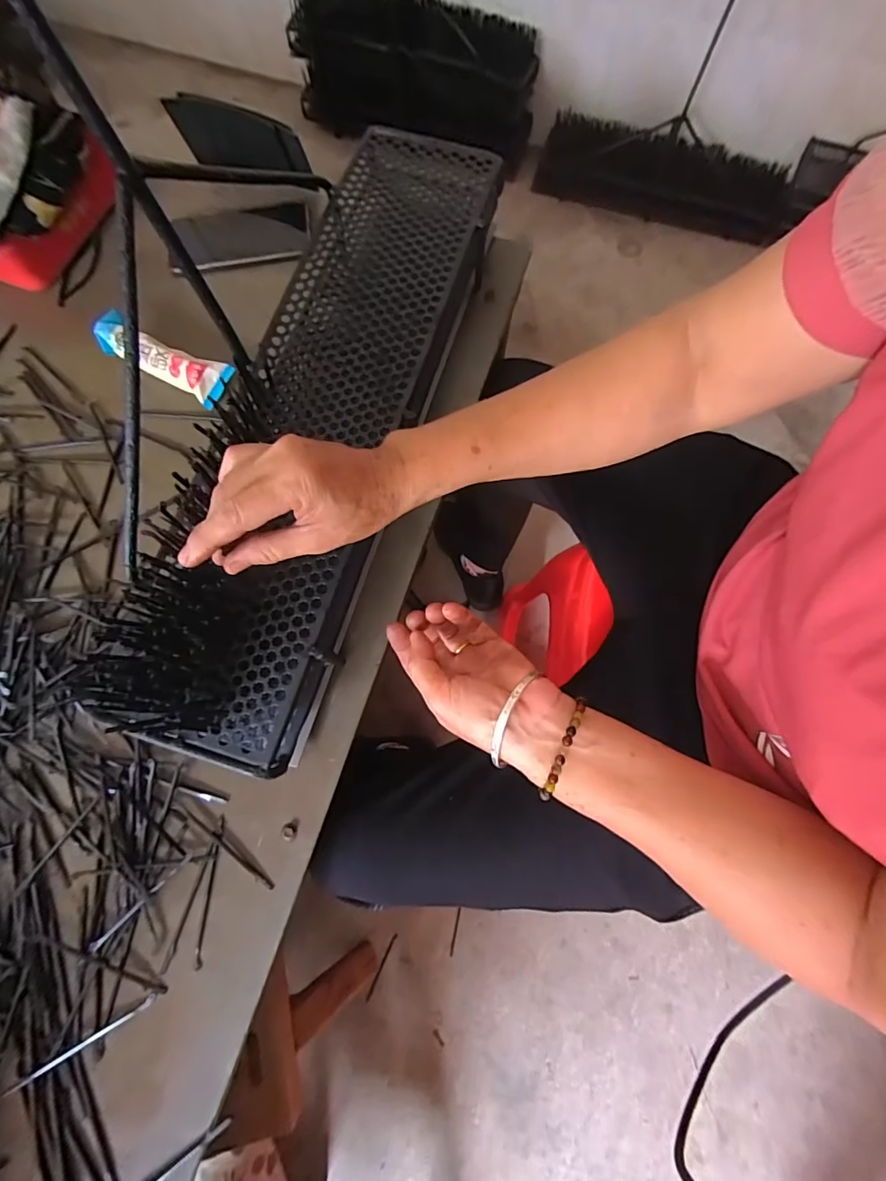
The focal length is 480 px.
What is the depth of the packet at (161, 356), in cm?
48.6
